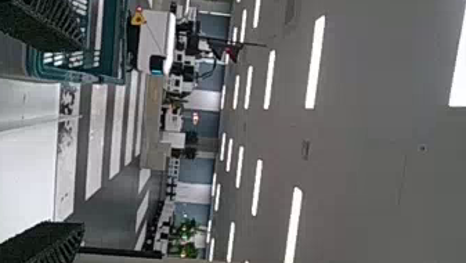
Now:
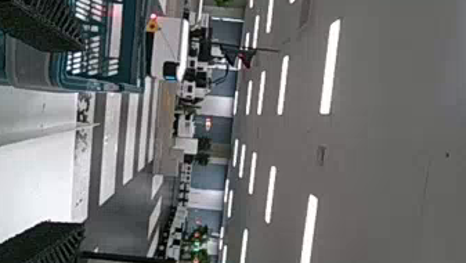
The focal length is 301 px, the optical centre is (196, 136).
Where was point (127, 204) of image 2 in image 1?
[114, 198]
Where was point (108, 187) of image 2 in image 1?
[94, 181]
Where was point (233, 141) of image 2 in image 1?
[220, 136]
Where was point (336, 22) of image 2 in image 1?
[321, 19]
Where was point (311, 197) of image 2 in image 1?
[296, 190]
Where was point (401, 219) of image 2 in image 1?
[380, 210]
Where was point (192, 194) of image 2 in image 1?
[180, 188]
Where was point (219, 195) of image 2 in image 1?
[206, 189]
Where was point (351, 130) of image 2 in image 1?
[335, 125]
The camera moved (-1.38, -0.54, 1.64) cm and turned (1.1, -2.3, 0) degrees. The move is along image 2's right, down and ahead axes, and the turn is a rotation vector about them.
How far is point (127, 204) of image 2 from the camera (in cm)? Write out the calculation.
In image 1: (114, 198)
Lens distortion: small
Without the rotation = (114, 198) rotated by (-1.1, 2.3, 0) degrees = (127, 203)
Disparity in y = 203 - 204 = -1 px, too small to triangulate
Depth by eye ≈ 452.4 cm
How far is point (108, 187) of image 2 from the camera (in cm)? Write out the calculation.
In image 1: (94, 181)
Lens distortion: small
Without the rotation = (94, 181) rotated by (-1.1, 2.3, 0) degrees = (107, 186)
Disparity in x = 107 - 108 = -1 px, too small to triangulate
Depth by eye ≈ 347.4 cm
